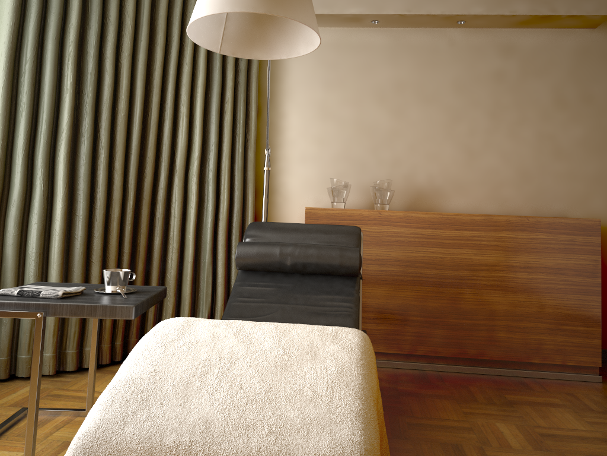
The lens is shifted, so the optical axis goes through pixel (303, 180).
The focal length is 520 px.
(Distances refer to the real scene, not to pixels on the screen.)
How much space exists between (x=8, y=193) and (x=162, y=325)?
157 cm

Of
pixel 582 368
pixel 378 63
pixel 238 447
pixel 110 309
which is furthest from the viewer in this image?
pixel 378 63

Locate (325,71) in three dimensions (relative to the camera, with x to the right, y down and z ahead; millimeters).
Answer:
(150, -755, 3622)

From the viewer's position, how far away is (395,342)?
2994 mm

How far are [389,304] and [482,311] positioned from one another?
1.71 feet

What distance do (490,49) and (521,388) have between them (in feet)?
6.97

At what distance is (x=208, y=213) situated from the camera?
3173 millimetres

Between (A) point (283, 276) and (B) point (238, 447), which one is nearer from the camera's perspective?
(B) point (238, 447)

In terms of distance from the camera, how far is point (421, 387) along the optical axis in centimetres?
265

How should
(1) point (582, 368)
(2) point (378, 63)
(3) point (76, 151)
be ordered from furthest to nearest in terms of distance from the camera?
(2) point (378, 63) → (1) point (582, 368) → (3) point (76, 151)

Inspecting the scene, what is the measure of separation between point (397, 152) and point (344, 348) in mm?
2362

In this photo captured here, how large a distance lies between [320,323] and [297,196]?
1.53 meters

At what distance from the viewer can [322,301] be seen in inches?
87.7

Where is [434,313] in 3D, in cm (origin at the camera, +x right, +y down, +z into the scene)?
(75, 75, 299)

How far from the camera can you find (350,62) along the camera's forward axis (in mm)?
3612

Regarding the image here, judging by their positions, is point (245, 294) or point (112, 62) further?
point (112, 62)

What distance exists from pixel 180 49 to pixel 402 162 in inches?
63.0

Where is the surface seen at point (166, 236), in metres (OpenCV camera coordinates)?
(-0.81, 0.33, 3.10)

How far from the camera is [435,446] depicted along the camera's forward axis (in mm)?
1937

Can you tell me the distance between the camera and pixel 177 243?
3.08m

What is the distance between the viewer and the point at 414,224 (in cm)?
304

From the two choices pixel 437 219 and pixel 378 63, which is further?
pixel 378 63

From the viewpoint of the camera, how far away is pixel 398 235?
3.04 m
